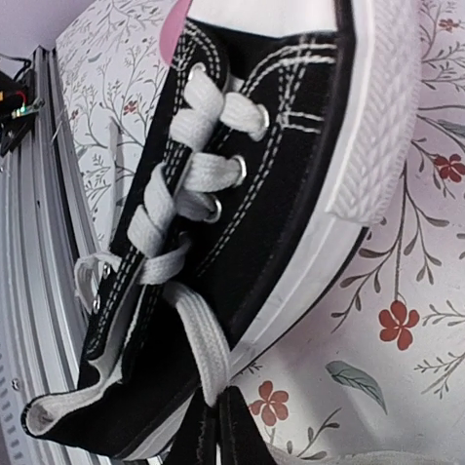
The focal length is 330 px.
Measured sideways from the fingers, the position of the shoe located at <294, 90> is 1.7 cm to the right.
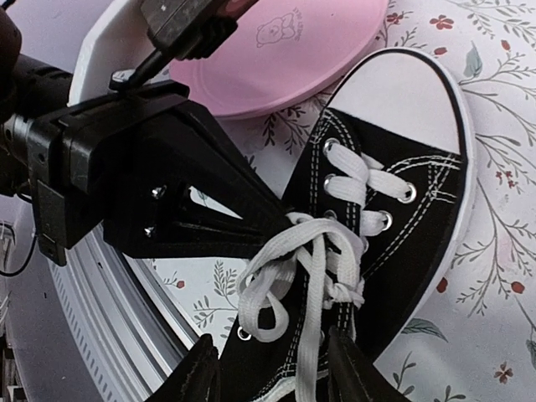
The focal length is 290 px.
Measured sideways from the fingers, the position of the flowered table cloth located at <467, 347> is 9.7 cm to the right.
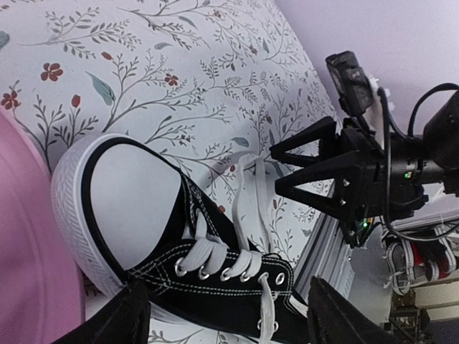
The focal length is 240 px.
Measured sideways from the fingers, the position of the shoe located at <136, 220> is 4.3 cm to the left.
